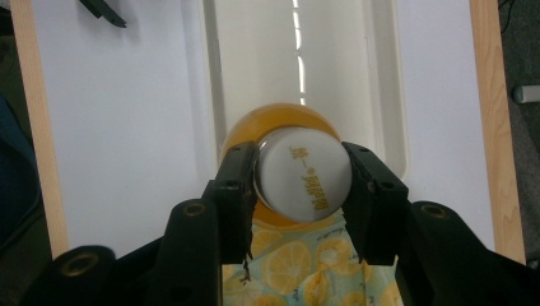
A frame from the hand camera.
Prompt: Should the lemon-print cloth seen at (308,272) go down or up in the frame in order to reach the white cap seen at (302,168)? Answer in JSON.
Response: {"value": "up"}

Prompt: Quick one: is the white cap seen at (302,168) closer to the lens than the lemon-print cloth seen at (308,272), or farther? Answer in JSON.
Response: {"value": "closer"}

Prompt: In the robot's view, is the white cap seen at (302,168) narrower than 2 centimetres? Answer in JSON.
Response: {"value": false}

